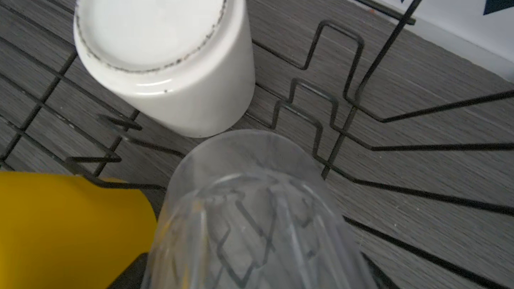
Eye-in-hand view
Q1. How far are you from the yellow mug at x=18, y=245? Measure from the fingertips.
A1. approx. 82mm

